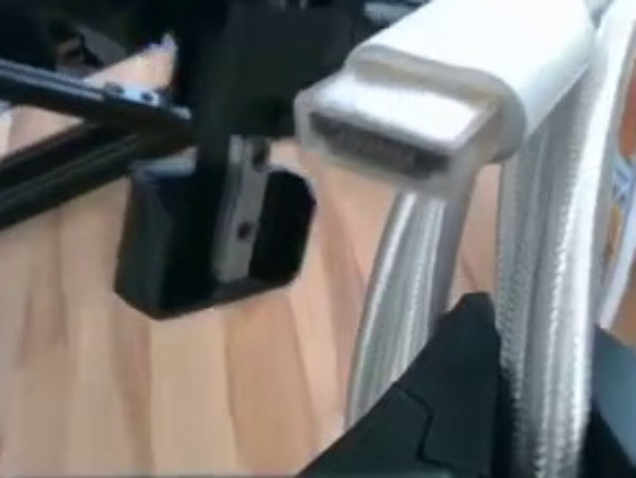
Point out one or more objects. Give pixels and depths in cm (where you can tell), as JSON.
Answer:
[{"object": "braided strands", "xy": [551, 324]}, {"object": "white plug", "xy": [450, 80], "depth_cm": 7.5}]

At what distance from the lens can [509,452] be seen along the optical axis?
73mm

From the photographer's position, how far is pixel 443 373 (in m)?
0.078

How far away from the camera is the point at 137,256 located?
0.568 ft

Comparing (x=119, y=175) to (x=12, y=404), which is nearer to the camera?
(x=12, y=404)

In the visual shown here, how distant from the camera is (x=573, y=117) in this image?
86mm

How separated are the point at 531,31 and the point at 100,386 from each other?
40.7 cm

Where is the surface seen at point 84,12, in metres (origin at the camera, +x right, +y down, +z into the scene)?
(-0.047, -0.047, 0.159)

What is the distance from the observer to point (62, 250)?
1.823 feet

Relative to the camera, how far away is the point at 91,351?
46.8 centimetres

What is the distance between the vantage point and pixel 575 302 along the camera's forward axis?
77mm

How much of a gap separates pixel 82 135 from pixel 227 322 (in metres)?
0.258

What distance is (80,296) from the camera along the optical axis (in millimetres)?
510

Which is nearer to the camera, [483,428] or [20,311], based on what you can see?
[483,428]

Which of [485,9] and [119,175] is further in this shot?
[119,175]

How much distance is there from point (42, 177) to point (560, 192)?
0.570 metres

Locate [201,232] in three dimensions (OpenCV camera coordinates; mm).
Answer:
(-26, -2, 175)
